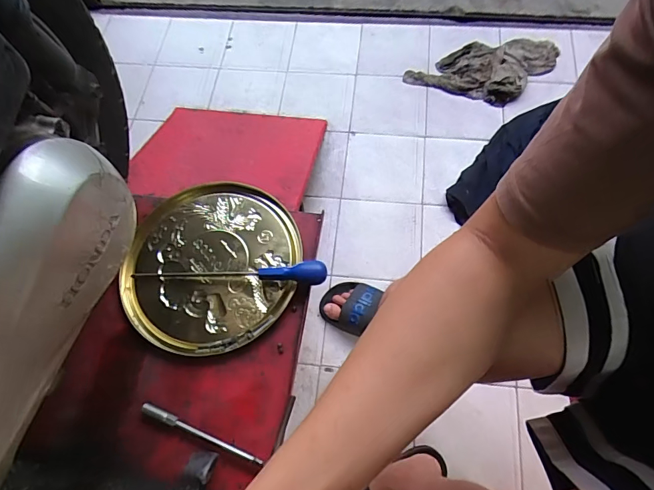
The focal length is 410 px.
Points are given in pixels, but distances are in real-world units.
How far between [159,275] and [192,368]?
0.479 feet

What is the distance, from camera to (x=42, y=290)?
30.6 centimetres

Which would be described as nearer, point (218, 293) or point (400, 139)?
point (218, 293)

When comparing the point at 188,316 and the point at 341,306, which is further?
the point at 341,306

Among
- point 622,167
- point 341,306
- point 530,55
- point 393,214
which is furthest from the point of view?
point 530,55

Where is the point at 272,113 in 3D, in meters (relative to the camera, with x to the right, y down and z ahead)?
(-0.151, -0.364, 1.149)

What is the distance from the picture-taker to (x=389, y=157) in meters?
1.048

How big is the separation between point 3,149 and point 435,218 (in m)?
0.819

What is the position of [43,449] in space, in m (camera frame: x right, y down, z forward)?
(-0.362, 0.262, 0.537)

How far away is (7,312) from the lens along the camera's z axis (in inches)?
11.29

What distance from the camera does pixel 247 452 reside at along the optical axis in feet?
1.662

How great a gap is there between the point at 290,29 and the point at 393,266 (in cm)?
84.6

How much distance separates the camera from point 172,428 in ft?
1.721

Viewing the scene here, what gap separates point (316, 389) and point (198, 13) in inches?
48.44

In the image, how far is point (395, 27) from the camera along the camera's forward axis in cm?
125.1

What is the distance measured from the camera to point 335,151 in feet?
3.469

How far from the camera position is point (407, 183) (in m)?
1.012

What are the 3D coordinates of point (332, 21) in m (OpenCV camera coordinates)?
(0.018, -0.714, 1.313)

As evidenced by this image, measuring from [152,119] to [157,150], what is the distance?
0.824 feet

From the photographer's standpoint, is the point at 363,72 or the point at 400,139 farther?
the point at 363,72

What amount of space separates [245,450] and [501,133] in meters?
0.904

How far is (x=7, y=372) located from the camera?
0.942ft

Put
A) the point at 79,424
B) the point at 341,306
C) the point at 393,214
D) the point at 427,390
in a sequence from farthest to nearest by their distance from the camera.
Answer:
the point at 393,214 → the point at 341,306 → the point at 79,424 → the point at 427,390
